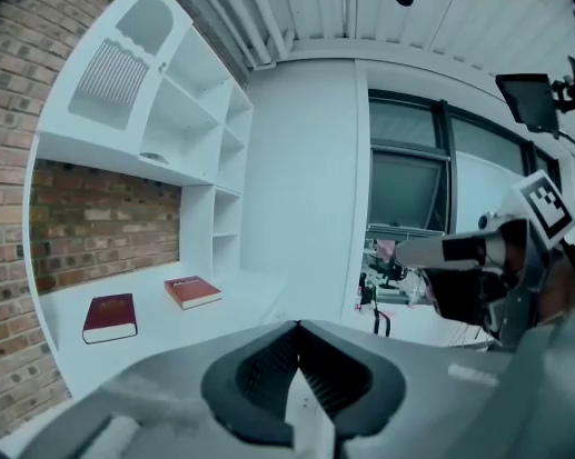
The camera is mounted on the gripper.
Depth of the spot at (359, 129) from the viewer (feet)? 3.8
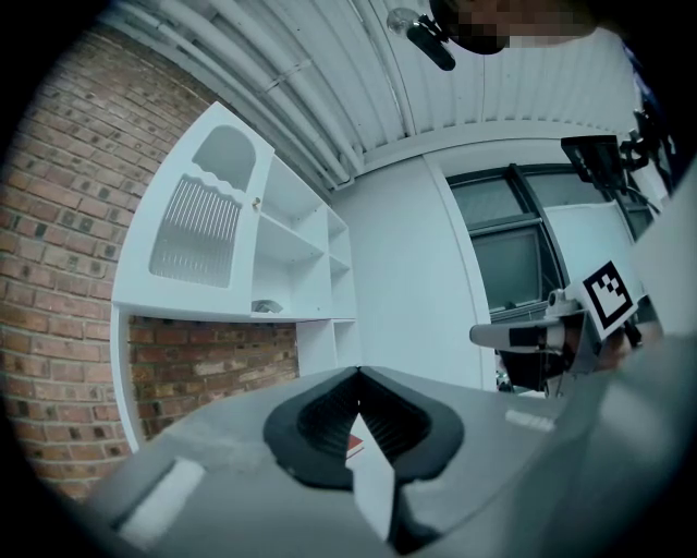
Depth of the spot at (377, 141) from the viewer (feet)? 4.5
